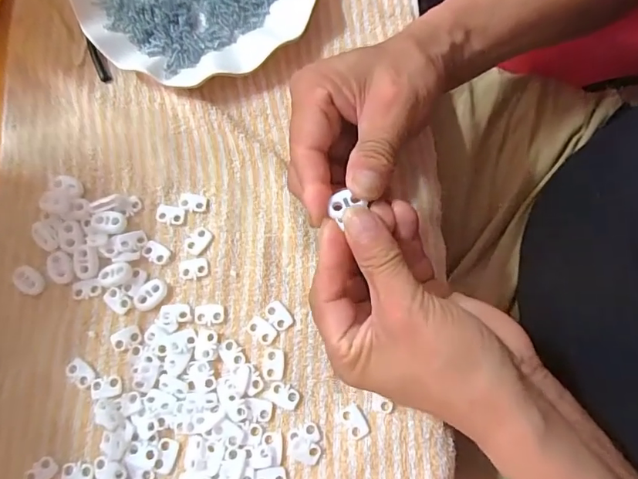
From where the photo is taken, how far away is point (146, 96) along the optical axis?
342 mm

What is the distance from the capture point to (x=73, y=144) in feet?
1.080

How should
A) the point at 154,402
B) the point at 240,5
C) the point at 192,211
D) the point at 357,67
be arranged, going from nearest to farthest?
the point at 357,67
the point at 154,402
the point at 192,211
the point at 240,5

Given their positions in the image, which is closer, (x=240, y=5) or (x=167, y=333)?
(x=167, y=333)

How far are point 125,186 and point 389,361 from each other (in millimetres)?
217

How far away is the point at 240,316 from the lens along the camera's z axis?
292mm

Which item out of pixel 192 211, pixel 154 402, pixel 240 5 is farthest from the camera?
pixel 240 5

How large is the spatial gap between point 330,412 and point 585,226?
0.817 ft

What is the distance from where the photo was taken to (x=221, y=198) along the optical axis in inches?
12.48

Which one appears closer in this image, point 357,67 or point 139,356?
point 357,67

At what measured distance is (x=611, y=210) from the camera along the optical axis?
0.359 meters

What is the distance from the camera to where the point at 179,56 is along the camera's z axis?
0.330 meters

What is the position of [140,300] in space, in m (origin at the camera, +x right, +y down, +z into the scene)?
(-0.114, 0.038, 0.291)

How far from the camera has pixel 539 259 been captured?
0.366 m

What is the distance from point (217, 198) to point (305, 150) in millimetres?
100

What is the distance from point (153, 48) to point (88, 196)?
118 mm

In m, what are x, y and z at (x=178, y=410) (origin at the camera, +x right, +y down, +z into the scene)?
(-0.083, 0.102, 0.272)

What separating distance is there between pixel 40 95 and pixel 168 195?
5.15 inches

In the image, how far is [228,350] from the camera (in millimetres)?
286

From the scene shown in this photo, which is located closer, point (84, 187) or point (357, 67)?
point (357, 67)

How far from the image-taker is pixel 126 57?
32.7 cm

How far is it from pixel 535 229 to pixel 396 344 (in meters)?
0.219

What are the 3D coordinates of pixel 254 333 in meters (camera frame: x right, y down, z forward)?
(-0.040, 0.059, 0.288)
